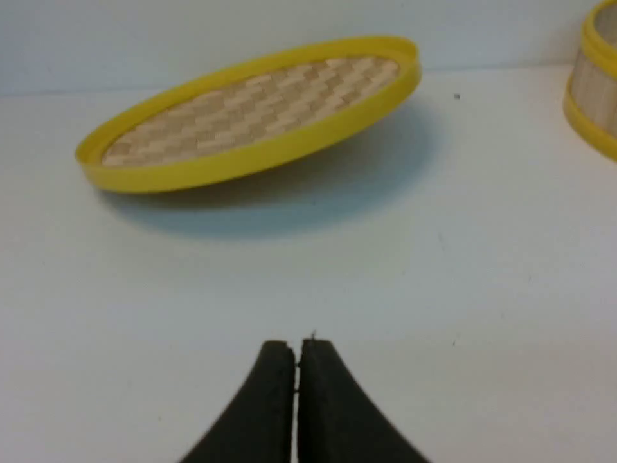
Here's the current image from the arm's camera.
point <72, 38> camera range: 56.3 cm
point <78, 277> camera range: 36.3 cm
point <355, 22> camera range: 56.1 cm
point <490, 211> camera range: 40.0 cm
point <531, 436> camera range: 26.3 cm
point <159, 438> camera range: 26.9 cm
